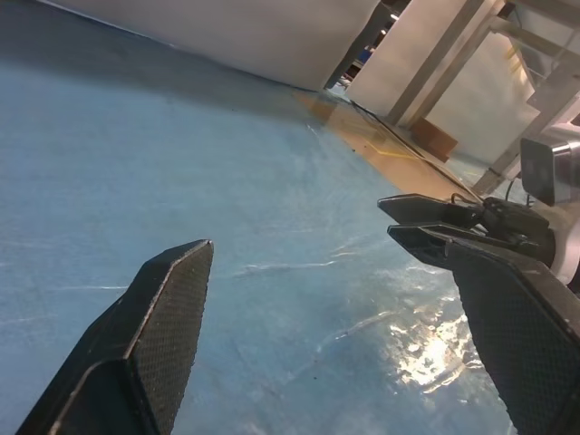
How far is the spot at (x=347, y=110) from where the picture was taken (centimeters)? The spot at (x=347, y=110) sits about 92.0 cm away.
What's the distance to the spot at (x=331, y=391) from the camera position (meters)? Roughly 0.188 m from the viewpoint.
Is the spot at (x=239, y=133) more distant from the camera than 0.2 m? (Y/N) Y
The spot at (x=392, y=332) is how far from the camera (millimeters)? Looks like 258 mm.
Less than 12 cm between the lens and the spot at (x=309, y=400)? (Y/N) N
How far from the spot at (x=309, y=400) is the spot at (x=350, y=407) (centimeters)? ~2.5 cm
